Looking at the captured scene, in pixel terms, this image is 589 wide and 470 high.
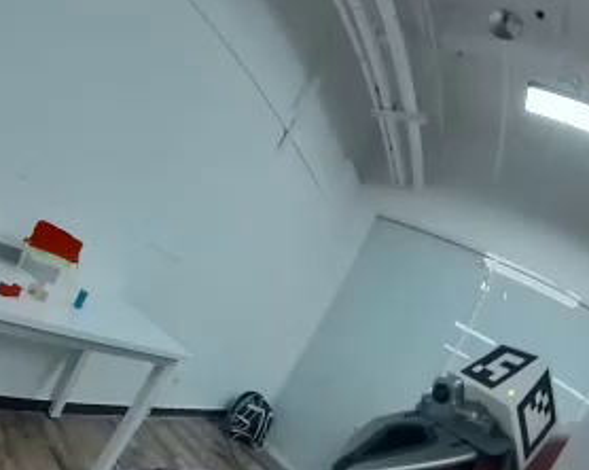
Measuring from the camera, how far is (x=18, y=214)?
2.899ft

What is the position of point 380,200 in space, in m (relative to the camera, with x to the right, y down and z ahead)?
(0.784, -0.324, 3.189)

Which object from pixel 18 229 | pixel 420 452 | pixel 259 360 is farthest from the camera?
pixel 259 360

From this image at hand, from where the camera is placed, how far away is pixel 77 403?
1251mm

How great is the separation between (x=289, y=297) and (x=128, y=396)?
5.298 feet

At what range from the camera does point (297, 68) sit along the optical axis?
2.075 m

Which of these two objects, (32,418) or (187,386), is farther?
(187,386)

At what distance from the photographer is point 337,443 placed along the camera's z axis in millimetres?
2411

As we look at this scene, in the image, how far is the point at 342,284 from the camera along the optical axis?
9.893 ft

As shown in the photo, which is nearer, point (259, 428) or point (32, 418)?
point (32, 418)

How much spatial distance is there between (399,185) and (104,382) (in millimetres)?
2909

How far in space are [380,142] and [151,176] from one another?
259.1cm

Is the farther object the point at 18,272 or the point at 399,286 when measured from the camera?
the point at 399,286

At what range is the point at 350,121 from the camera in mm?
2824

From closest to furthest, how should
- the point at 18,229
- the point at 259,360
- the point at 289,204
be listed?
the point at 18,229 < the point at 289,204 < the point at 259,360

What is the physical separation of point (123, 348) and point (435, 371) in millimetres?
2409

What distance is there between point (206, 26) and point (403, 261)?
227.3cm

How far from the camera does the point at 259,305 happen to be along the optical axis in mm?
2459

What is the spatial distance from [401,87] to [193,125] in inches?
52.62

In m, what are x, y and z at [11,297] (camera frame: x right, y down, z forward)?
(-0.673, 0.123, 0.561)

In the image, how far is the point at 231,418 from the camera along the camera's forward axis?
7.803ft

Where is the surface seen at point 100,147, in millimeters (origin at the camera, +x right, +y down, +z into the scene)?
(-726, -392, 1130)

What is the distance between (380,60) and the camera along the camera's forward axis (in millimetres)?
2080
